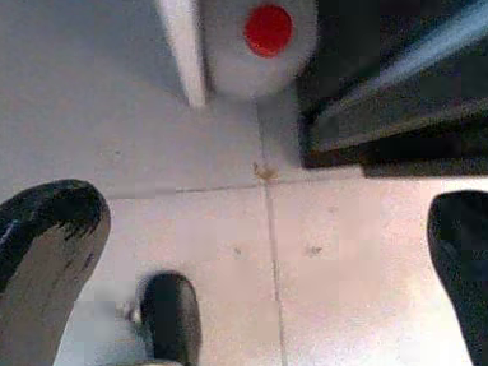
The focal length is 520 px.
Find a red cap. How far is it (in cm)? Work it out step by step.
Pixel: (269, 24)
Edges: (250, 47), (286, 11)
Size in pixels = √((286 - 250)² + (47 - 11)²) = 51 px
Real size ≈ 4.5 cm
Depth = focal length · real size / size in pixels = 520 · 4.5 / 51 = 45.9 cm
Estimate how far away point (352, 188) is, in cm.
66.9
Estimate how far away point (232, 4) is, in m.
0.460
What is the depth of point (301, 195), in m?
0.670
